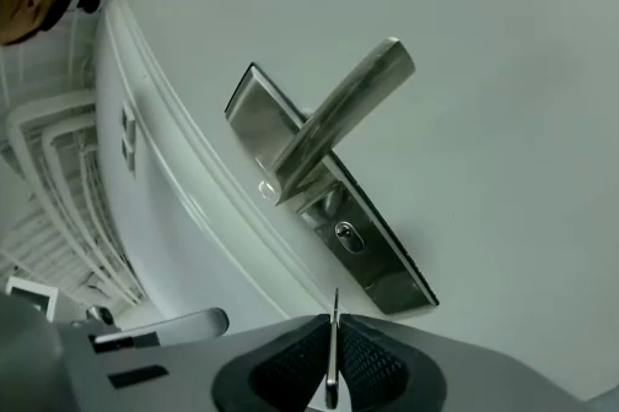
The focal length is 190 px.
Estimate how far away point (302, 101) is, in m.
0.148
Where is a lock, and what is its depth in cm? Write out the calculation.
Location: (348, 236)
Opposite edges: (336, 224), (363, 251)
Size in pixels = √((363 - 336)² + (251 - 224)²) = 38 px
Actual size ≈ 3.8 cm
Distance = focal length · actual size / size in pixels = 190 · 3.8 / 38 = 19.0 cm
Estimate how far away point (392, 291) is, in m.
0.195
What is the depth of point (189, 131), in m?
0.213
